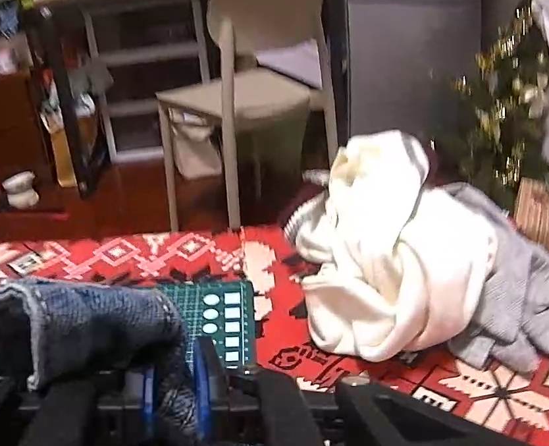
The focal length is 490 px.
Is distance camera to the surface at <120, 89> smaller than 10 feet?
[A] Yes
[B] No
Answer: A
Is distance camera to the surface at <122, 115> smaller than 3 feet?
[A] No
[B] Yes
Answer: A
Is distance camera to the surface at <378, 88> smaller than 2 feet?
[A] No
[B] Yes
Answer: A
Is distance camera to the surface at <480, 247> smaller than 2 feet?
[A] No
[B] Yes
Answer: B
